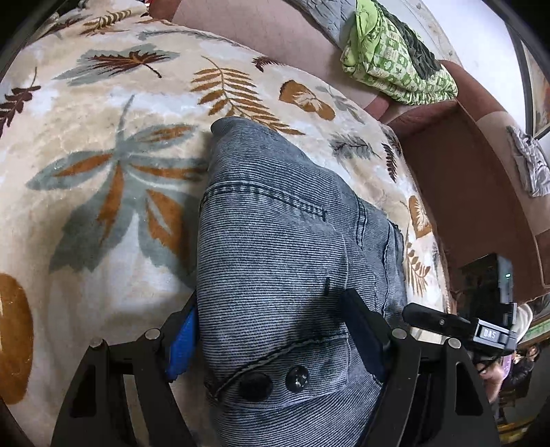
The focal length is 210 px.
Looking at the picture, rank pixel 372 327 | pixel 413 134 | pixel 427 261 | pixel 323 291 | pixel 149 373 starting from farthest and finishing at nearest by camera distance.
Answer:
pixel 413 134
pixel 427 261
pixel 323 291
pixel 372 327
pixel 149 373

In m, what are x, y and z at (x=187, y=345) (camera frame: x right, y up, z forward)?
(-0.038, -0.047, 0.078)

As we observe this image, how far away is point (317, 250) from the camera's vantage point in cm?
11.3

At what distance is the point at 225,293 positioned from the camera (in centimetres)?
8.6

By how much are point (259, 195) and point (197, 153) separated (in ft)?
0.279

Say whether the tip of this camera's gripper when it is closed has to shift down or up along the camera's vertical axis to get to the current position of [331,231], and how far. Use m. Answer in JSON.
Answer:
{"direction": "up", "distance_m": 0.038}

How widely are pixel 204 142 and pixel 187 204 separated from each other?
0.064 metres

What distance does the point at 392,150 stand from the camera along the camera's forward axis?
1.647 feet

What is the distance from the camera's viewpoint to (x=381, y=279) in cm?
15.7

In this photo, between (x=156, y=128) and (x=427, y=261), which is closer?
(x=156, y=128)

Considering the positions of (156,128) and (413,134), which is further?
(413,134)

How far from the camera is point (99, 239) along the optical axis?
0.303 feet

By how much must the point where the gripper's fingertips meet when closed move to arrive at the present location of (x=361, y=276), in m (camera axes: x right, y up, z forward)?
(0.061, 0.007, 0.005)

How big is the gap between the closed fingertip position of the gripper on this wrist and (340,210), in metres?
0.073

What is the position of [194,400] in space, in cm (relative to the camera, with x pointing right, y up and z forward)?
(-4.6, -9.4, 8.8)

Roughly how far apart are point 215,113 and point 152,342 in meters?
0.205

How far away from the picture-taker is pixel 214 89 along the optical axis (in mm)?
199

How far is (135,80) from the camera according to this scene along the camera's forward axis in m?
0.137

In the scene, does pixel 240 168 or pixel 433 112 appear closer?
pixel 240 168

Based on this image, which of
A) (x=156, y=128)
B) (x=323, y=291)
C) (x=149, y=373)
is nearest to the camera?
(x=149, y=373)

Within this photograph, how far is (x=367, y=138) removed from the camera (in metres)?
0.412

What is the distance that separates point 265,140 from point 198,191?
60 millimetres

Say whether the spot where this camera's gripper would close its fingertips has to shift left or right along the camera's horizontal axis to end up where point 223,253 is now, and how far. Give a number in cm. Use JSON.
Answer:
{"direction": "left", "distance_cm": 2.2}

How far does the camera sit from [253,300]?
0.087 meters

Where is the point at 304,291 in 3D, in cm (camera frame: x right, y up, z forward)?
(1.5, -2.7, 10.0)

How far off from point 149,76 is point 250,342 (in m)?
0.260

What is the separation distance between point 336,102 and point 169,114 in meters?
0.415
